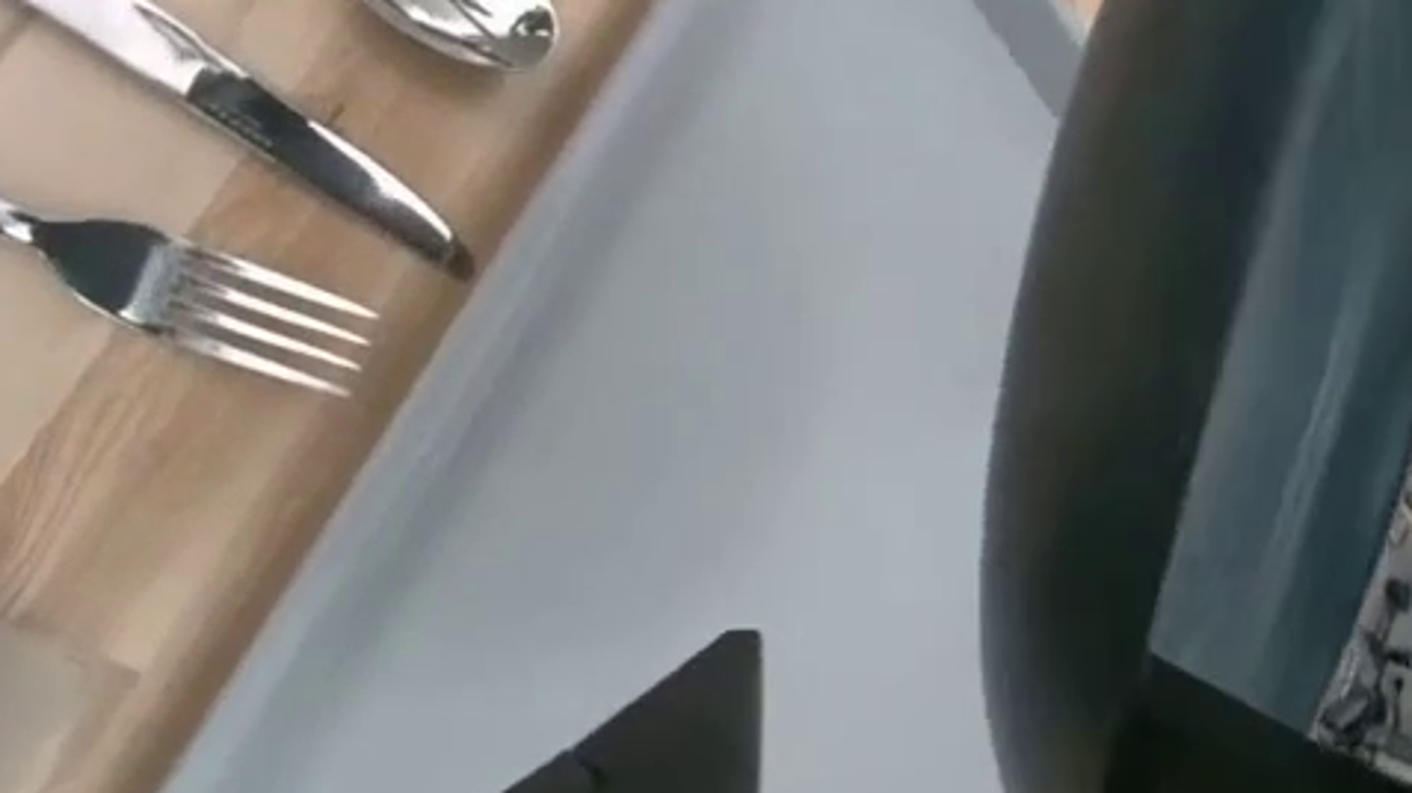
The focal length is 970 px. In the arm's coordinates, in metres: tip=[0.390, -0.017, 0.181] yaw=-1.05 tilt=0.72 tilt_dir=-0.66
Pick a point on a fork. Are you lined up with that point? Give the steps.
Fork: pixel (223, 306)
Where the gripper would land if it went straight down: (413, 504)
Gap right in the image ~ -0.041 m
Gap up in the image ~ 0.050 m
Image right, in the arm's axes = (cos(yaw), sin(yaw)) = (cos(-1.05), sin(-1.05)) = (0.498, -0.867)
Image up, in the arm's axes = (-sin(yaw), cos(yaw)) = (0.867, 0.498)
Move = gap right * image right + gap up * image up = -0.041 * (0.498, -0.867) + 0.050 * (0.867, 0.498) = (0.023, 0.060) m
New position = tip + move = (0.390, -0.017) + (0.023, 0.060) = (0.413, 0.043) m
Distance to move = sqrt(0.023**2 + 0.060**2) = 0.064 m
Lined up (within 0.02 m)? 0.064 >= 0.02, so no
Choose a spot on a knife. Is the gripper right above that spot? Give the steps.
Knife: pixel (158, 51)
Where the gripper would land if it went straight down: (413, 504)
Gap right in the image ~ -0.051 m
Gap up in the image ~ 0.106 m
Image right, in the arm's axes = (cos(yaw), sin(yaw)) = (cos(-1.05), sin(-1.05)) = (0.498, -0.867)
Image up, in the arm's axes = (-sin(yaw), cos(yaw)) = (0.867, 0.498)
Move = gap right * image right + gap up * image up = -0.051 * (0.498, -0.867) + 0.106 * (0.867, 0.498) = (0.067, 0.097) m
New position = tip + move = (0.390, -0.017) + (0.067, 0.097) = (0.457, 0.080) m
Distance to move = sqrt(0.067**2 + 0.097**2) = 0.118 m
Lined up (within 0.02 m)? 0.118 >= 0.02, so no
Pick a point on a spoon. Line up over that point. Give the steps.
Spoon: pixel (469, 7)
Where the gripper would land if it went straight down: (413, 504)
Gap right in the image ~ 0.016 m
Gap up in the image ~ 0.128 m
Image right, in the arm's axes = (cos(yaw), sin(yaw)) = (cos(-1.05), sin(-1.05)) = (0.498, -0.867)
Image up, in the arm's axes = (-sin(yaw), cos(yaw)) = (0.867, 0.498)
Move = gap right * image right + gap up * image up = 0.016 * (0.498, -0.867) + 0.128 * (0.867, 0.498) = (0.119, 0.050) m
New position = tip + move = (0.390, -0.017) + (0.119, 0.050) = (0.509, 0.033) m
Distance to move = sqrt(0.119**2 + 0.050**2) = 0.129 m
Lined up before moving (within 0.02 m)? 0.129 >= 0.02, so no
